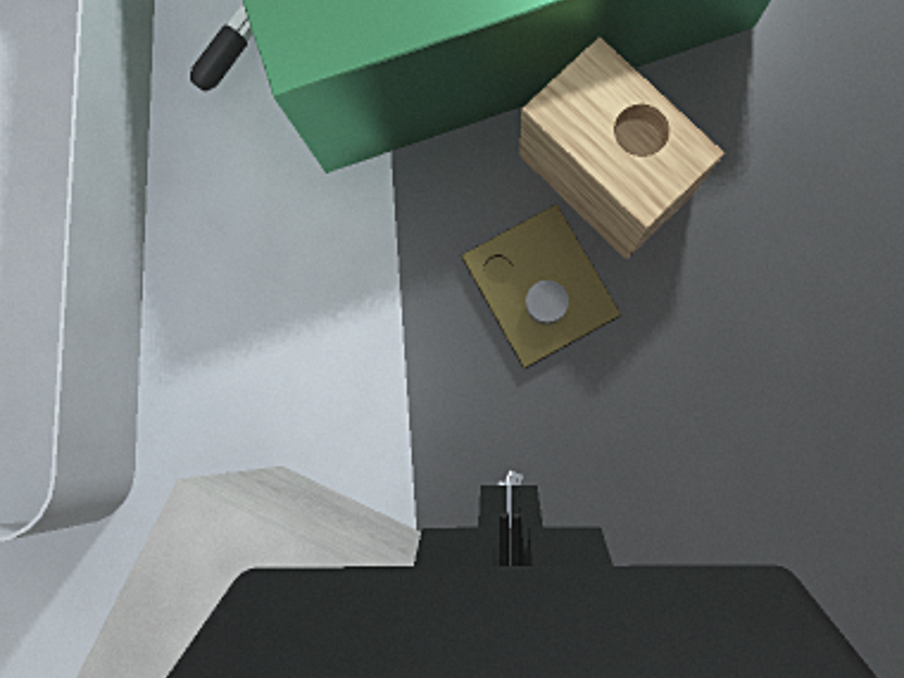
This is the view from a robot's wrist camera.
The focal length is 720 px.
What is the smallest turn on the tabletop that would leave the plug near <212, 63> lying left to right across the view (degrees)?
56°
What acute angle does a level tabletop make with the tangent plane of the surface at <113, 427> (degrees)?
90°
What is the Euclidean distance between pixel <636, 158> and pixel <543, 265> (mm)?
77 mm
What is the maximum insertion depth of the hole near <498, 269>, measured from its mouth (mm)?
5 mm
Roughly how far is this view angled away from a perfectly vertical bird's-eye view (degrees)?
9°
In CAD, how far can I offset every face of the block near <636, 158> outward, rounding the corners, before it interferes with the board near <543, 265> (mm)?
7 mm
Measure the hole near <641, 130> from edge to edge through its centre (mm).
27 mm
